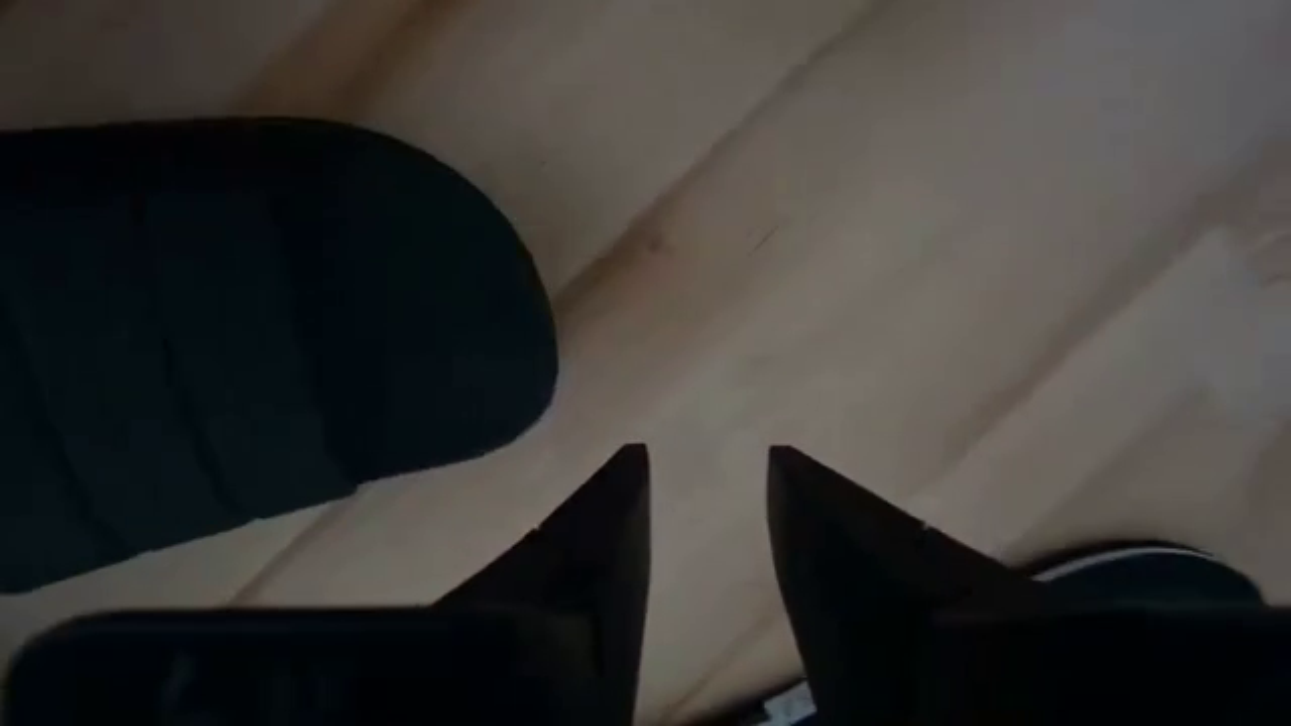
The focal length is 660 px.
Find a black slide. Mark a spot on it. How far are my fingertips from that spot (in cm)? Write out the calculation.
Where the fingertips would meet: pixel (710, 483), depth ≈ 11.0 cm
Black slide: pixel (279, 331), depth ≈ 15.5 cm
Ahead = object depth − fingertip depth = 15.5 − 11.0 = 4.5 cm
Right of the fingertips ≈ -9.9 cm
Down from the fingertips ≈ -2.8 cm
Distance = √(ahead² + right² + down²) = √(4.5² + (-9.9)² + (-2.8)²) = 11.2 cm
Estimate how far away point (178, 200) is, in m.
0.146
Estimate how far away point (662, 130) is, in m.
0.186
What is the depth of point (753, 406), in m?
0.212
